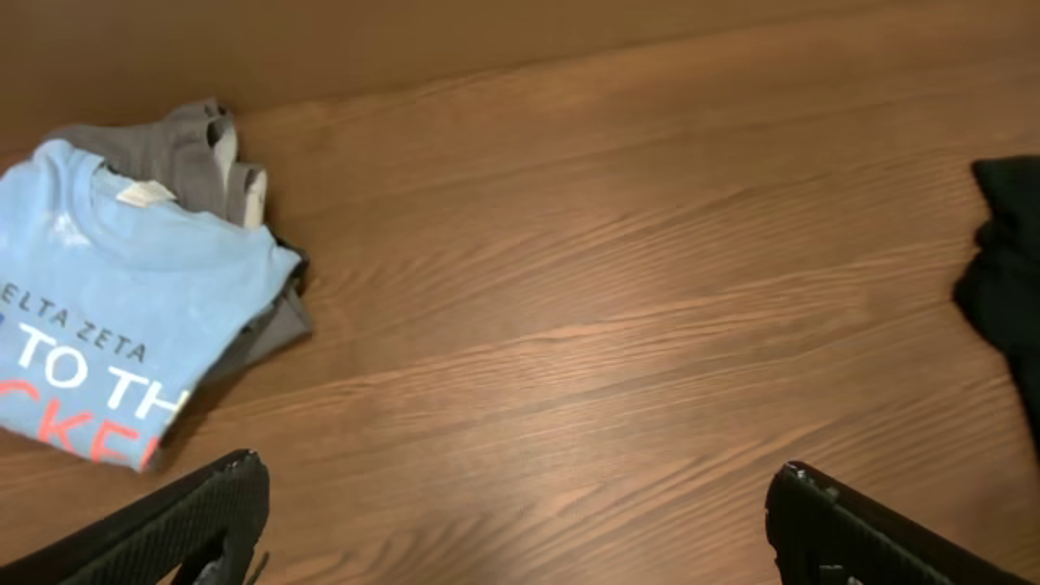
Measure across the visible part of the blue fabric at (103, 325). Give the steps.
Actual size ≈ 22.0 cm
Opposite edges: (52, 442), (156, 204)
Size in the image = √((156 - 52)² + (442 - 204)²) = 260 px
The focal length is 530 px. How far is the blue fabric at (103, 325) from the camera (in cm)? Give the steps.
Distance from the camera = focal length × actual size / size in the image = 530 × 22.0 / 260 = 44.8 cm
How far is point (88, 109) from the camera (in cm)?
60.3
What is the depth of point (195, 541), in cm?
7.6
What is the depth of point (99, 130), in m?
0.536
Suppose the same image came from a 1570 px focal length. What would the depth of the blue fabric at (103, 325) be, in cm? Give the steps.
Distance from the camera = focal length × actual size / size in the image = 1570 × 22.0 / 260 = 132.8 cm
